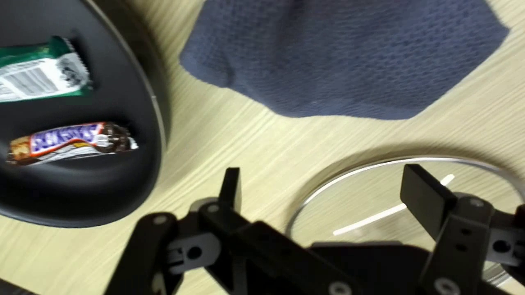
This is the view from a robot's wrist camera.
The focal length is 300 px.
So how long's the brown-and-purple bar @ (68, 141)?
Best guess, 129 millimeters.
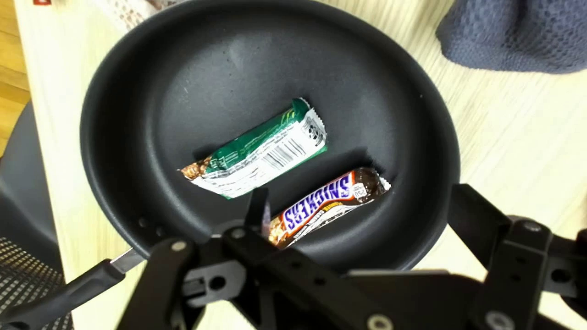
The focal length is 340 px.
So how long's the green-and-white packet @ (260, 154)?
Best guess, 119 millimeters.
